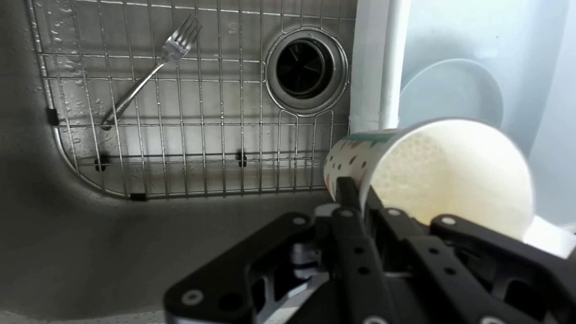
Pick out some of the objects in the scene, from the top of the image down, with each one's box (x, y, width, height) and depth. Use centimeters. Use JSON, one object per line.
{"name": "stainless steel sink", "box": [0, 0, 356, 320], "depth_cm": 42.5}
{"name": "metal sink rack", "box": [27, 0, 327, 200], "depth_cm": 47.5}
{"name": "white plastic bin", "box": [351, 0, 225, 231], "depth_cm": 45.8}
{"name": "silver metal fork", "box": [101, 13, 101, 117], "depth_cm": 41.0}
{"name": "sink drain", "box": [266, 27, 83, 89], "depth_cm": 49.8}

